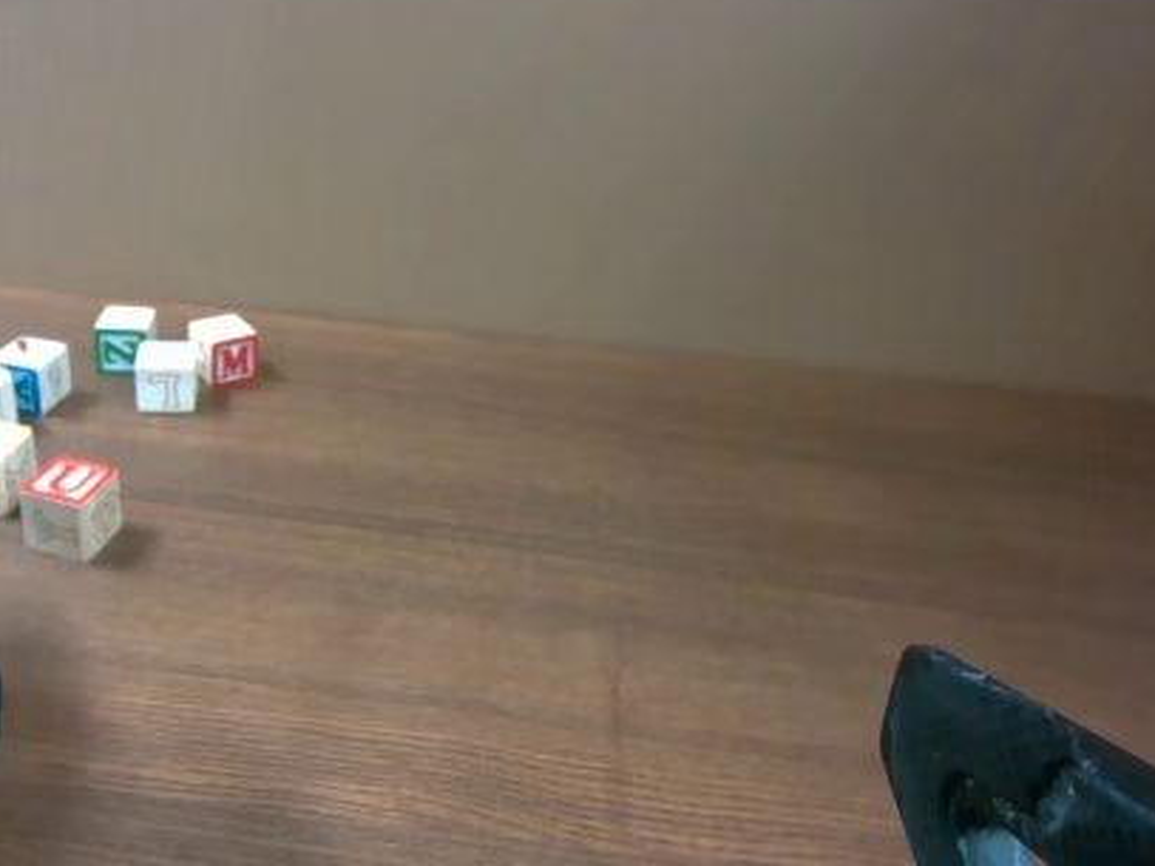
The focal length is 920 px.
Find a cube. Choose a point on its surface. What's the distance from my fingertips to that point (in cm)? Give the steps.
Where the fingertips would meet: pixel (440, 690), depth ≈ 9.5 cm
Cube: pixel (69, 492), depth ≈ 38.2 cm
Forward = object depth - fingertip depth = 38.2 - 9.5 = 28.7 cm
Right of the fingertips ≈ -15.5 cm
Down from the fingertips ≈ 2.3 cm
Straight-line distance = √(forward² + right² + down²) = √(28.7² + (-15.5)² + 2.3²) = 32.7 cm
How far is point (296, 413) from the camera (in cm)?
51.7
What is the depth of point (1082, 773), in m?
0.067
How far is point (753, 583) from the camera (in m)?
0.415
